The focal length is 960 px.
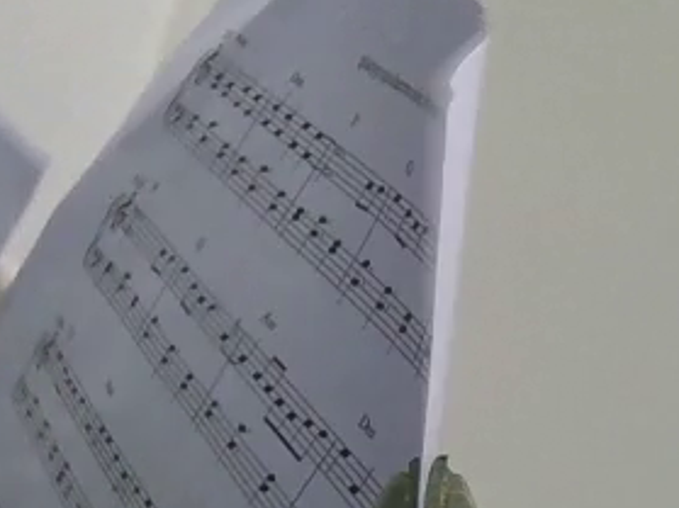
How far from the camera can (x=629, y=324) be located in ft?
1.830

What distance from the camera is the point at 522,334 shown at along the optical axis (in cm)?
60.8

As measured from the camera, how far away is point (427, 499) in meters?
0.128

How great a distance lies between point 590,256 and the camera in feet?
1.939

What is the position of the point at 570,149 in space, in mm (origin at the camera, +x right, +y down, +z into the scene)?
(152, -69, 624)

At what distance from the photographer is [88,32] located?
912mm

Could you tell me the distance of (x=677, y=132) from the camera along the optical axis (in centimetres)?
57.4

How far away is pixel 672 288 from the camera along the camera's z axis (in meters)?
0.546

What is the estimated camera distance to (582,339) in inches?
22.72

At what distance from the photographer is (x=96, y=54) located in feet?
3.026

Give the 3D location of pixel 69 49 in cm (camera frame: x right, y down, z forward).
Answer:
(-23.4, -17.7, 90.4)
